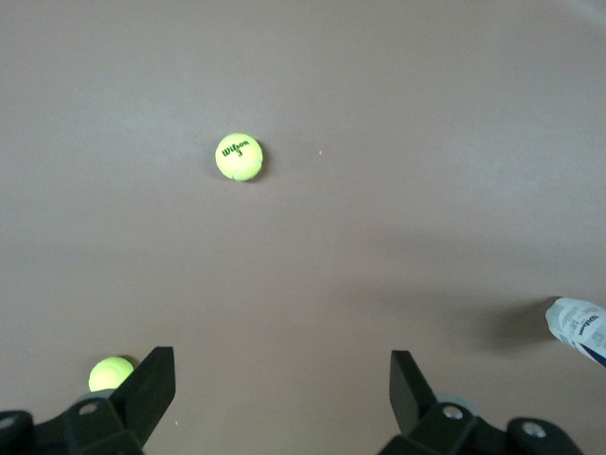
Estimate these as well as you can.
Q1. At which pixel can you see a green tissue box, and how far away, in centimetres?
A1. Can't see any green tissue box

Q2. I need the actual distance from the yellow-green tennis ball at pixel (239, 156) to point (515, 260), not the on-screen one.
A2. 46.8 cm

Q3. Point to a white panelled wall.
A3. No white panelled wall in view

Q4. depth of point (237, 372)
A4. 62.7 cm

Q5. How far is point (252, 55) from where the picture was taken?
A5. 55.8 cm

